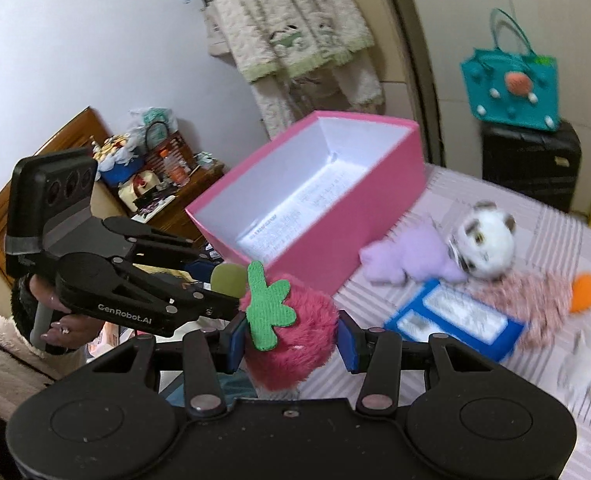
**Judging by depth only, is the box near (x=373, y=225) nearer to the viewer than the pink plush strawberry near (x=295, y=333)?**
No.

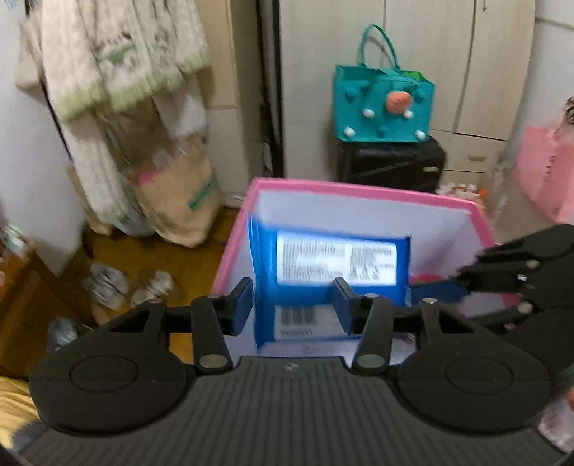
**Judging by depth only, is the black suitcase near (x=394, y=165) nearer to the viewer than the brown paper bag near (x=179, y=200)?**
Yes.

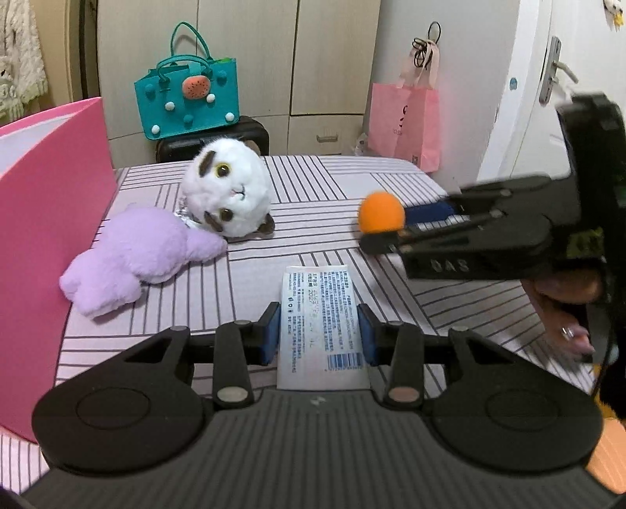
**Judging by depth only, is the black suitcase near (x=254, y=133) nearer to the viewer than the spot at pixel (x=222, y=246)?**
No.

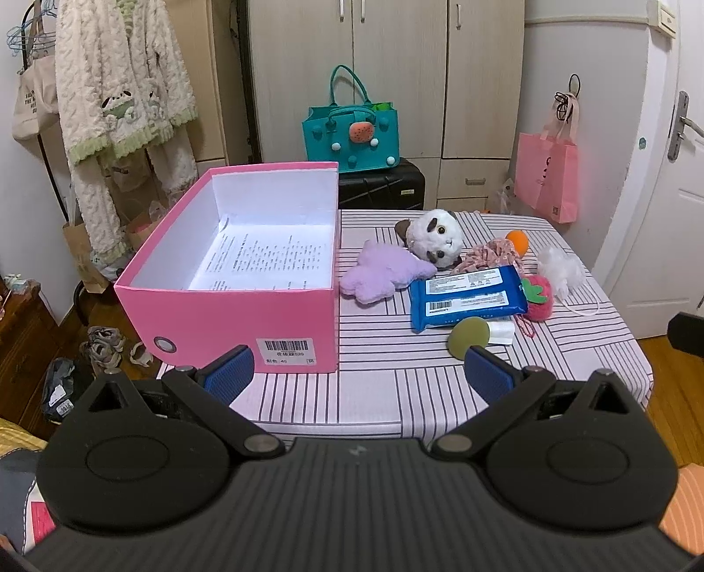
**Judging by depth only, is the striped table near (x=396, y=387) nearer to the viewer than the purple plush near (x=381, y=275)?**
Yes.

